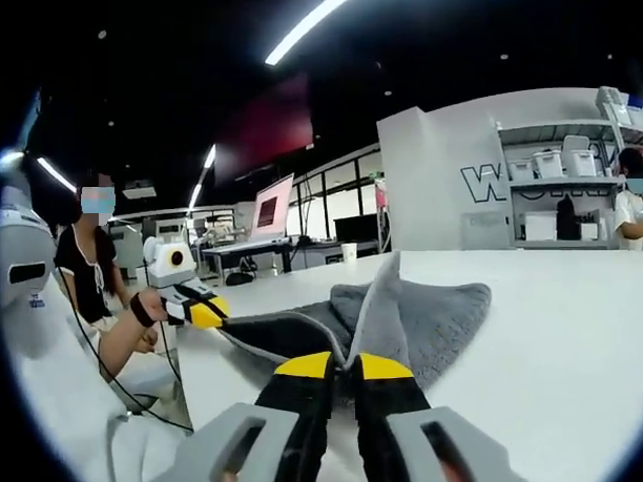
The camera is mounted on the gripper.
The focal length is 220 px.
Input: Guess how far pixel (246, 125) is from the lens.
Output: Approximately 2.8 ft.
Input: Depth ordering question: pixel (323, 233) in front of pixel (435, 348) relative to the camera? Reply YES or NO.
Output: NO
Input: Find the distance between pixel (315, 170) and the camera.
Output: About 17.0 ft.
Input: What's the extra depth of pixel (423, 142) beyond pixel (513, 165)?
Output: 3.2 ft more distance.
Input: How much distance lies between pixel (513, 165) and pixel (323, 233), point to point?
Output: That's roughly 13.6 ft.
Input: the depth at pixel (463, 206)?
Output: Estimated at 7.6 ft.
